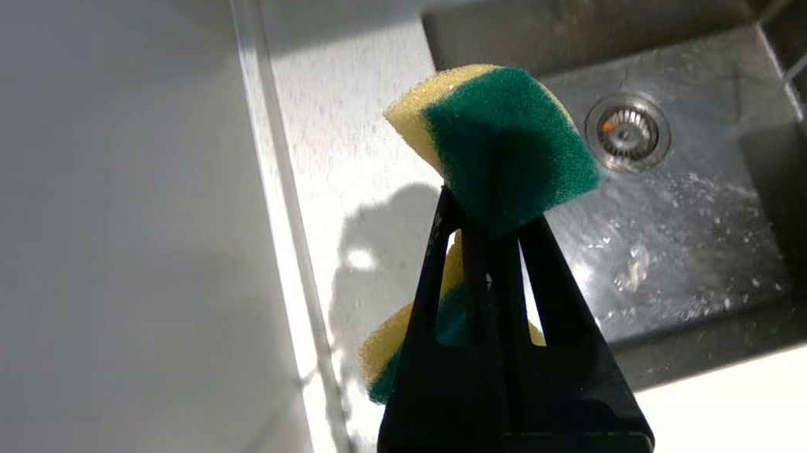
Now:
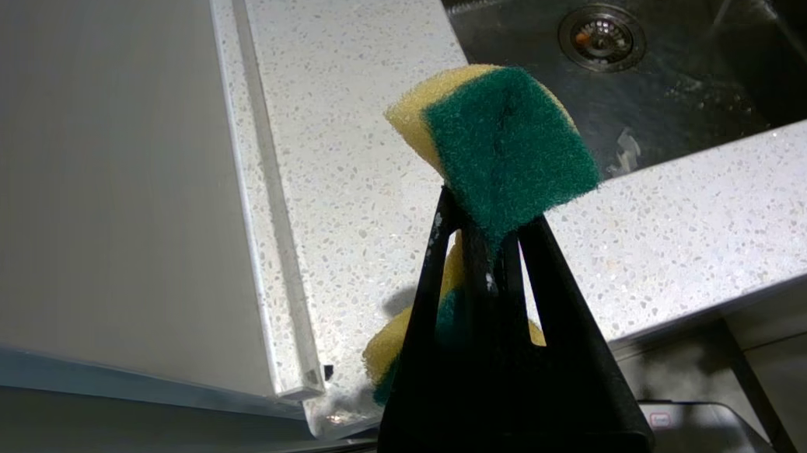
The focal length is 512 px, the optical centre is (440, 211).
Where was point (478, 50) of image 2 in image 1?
hidden
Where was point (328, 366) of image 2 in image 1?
out of view
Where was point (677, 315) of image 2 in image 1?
out of view
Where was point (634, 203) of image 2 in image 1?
out of view
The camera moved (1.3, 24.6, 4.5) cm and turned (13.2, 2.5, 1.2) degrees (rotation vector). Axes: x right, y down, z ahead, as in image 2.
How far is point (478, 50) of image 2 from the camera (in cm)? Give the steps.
In image 1: hidden, so can't triangulate
Depth ≈ 57.3 cm
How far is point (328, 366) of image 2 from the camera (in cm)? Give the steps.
In image 1: out of view, so can't triangulate
Depth ≈ 23.4 cm
